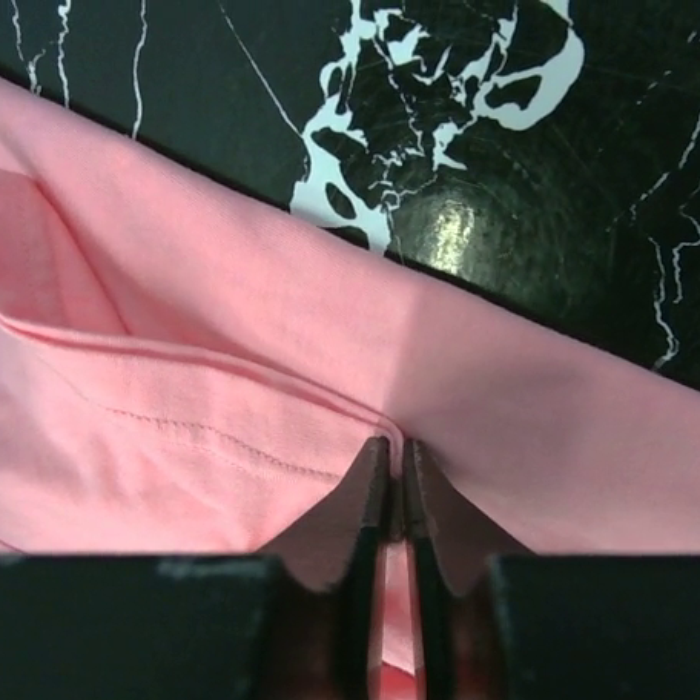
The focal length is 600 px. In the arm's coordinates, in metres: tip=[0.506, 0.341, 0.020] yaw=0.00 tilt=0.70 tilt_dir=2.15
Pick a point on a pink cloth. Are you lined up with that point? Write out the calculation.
Pink cloth: pixel (134, 384)
Going straight down, the gripper lands at: (395, 453)
Gap right in the image ≈ -0.075 m
Gap up in the image ≈ 0.012 m
Image right, in the arm's axes = (cos(yaw), sin(yaw)) = (cos(0.00), sin(0.00)) = (1.000, 0.000)
Image up, in the arm's axes = (-sin(yaw), cos(yaw)) = (0.000, 1.000)
Move = gap right × image right + gap up × image up = -0.075 × (1.000, 0.000) + 0.012 × (0.000, 1.000) = (-0.075, 0.012) m
New position = tip + move = (0.506, 0.341) + (-0.075, 0.012) = (0.431, 0.353) m
Length of the move = √((-0.075)² + 0.012²) = 0.076 m
Lined up (within 0.02 m)? 0.076 ≥ 0.02, so no
